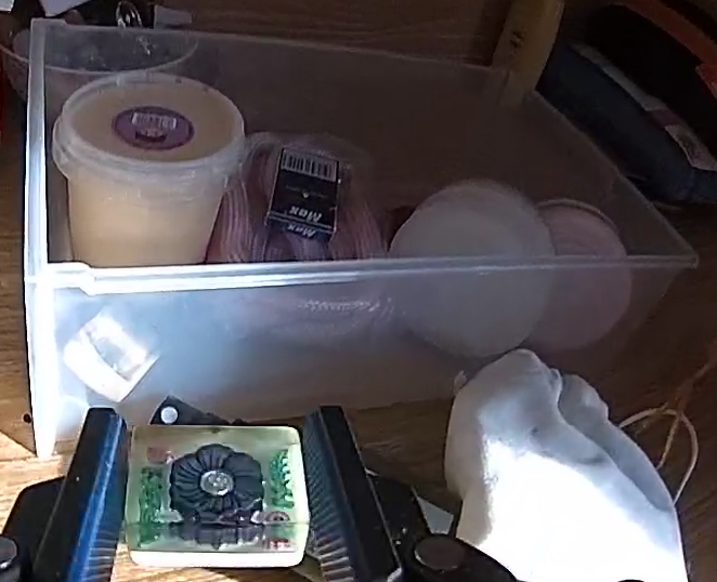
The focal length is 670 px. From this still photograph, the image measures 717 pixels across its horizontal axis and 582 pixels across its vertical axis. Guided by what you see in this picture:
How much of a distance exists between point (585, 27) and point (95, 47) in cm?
43.7

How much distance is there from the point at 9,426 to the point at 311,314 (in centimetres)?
10.4

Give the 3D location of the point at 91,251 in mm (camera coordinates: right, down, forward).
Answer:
(-93, -14, 219)

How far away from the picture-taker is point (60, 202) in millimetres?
221

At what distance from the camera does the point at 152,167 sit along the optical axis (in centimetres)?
19.4

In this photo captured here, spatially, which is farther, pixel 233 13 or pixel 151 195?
pixel 233 13

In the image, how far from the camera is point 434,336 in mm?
222

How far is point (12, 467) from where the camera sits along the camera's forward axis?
179 mm

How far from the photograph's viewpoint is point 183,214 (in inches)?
8.33

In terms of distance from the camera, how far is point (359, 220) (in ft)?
0.90

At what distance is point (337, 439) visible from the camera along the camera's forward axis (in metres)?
0.11

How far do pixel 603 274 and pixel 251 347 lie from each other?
0.429 feet

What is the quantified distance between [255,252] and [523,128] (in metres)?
0.18

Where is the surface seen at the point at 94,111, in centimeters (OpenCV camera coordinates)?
(-9.0, -6.3, 21.3)

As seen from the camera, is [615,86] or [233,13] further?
[615,86]

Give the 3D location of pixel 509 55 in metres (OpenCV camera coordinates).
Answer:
(0.119, -0.173, 0.472)

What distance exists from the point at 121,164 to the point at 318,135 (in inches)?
5.43

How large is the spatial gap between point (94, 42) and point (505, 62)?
1.059 feet

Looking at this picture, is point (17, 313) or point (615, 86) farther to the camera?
point (615, 86)

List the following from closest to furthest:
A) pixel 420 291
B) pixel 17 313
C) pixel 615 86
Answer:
1. pixel 420 291
2. pixel 17 313
3. pixel 615 86

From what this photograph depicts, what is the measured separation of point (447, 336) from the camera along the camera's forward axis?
225 mm

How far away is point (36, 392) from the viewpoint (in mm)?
163

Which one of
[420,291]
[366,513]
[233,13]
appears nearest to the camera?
[366,513]
